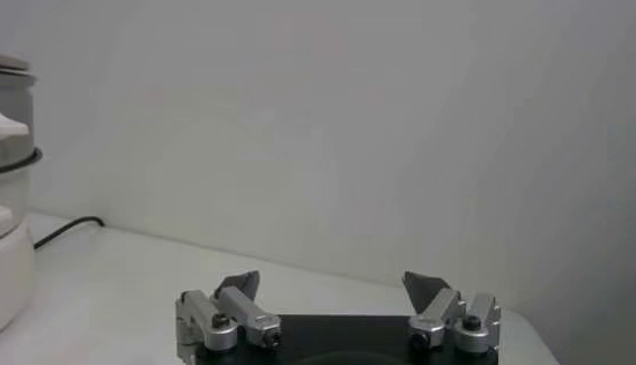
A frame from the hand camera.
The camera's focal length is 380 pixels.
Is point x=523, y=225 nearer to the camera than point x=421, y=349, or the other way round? point x=421, y=349
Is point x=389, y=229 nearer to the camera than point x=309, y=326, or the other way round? point x=309, y=326
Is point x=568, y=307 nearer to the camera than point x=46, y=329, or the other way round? point x=46, y=329
